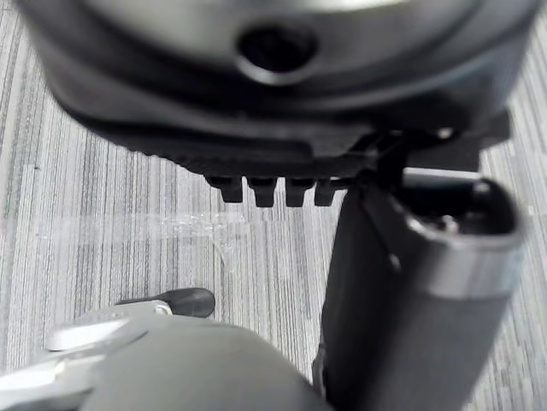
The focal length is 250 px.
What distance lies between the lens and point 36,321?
19.14 inches

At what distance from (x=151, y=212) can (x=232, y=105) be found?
581 millimetres

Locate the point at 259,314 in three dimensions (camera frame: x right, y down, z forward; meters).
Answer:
(-0.057, 0.209, 0.576)

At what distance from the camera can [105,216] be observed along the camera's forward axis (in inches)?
21.05

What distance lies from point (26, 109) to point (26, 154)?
10.2 cm

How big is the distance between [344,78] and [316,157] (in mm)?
24

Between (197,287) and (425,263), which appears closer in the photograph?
(425,263)

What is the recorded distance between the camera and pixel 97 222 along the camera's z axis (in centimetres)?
53.0

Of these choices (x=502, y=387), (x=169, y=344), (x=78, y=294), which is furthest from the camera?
(x=502, y=387)

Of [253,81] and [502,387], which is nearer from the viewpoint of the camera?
[253,81]

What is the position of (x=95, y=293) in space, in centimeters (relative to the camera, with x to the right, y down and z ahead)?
(-38.3, 14.3, 51.5)

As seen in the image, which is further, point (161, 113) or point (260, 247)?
point (260, 247)

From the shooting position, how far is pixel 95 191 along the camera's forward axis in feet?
1.757

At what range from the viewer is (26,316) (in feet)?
1.585

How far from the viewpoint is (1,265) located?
1.579 feet

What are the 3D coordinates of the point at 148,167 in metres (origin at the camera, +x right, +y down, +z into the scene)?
(-0.304, -0.122, 0.566)

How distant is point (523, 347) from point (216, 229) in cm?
97.0

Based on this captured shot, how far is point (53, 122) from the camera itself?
0.535 meters

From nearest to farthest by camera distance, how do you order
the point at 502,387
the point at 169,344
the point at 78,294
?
the point at 169,344 → the point at 78,294 → the point at 502,387

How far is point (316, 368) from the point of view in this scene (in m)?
0.078

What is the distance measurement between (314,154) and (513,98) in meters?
1.171

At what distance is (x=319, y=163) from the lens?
2.71 inches
